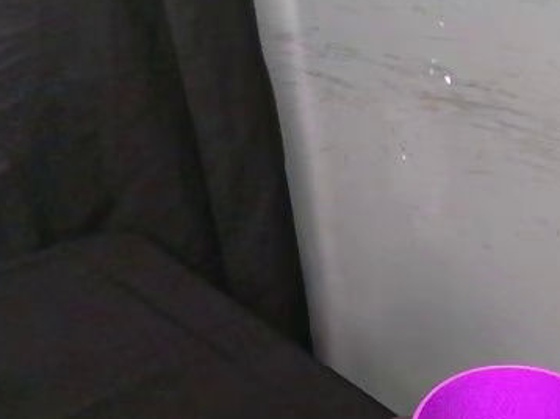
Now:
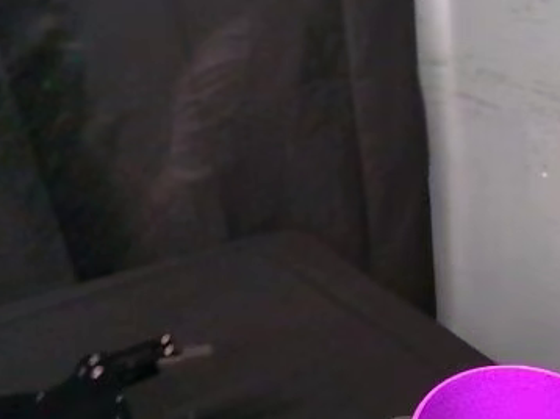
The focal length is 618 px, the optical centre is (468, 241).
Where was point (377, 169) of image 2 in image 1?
[220, 158]
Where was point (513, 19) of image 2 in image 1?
out of view
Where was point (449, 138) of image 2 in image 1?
[306, 121]
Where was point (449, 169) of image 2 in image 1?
[309, 155]
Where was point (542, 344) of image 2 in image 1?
[417, 338]
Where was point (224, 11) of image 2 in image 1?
out of view
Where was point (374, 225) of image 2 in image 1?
[222, 221]
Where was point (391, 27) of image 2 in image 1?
out of view
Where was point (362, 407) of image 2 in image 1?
out of view
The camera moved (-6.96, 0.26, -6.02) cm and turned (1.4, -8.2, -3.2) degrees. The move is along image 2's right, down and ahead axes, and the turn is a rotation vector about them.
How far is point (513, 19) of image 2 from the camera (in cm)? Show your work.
In image 1: out of view, so can't triangulate
Depth ≈ 82.4 cm
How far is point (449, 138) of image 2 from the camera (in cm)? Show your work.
In image 1: (306, 121)
Lens distortion: small
Corrected for the turn = (306, 121) rotated by (-1.4, 8.2, 3.2) degrees = (404, 133)
Disparity in x = 404 - 449 = -45 px
Pixels from centre = 404 - 468 = -64 px
Depth = (focal length × move right - pixels from centre × move ahead) / disparity = (618 × (-6.96) - (-64) × (-6.02)) / (-45) = (-4301.28 - 385.28) / (-45) = -4686.56 / (-45) = 104.1 cm
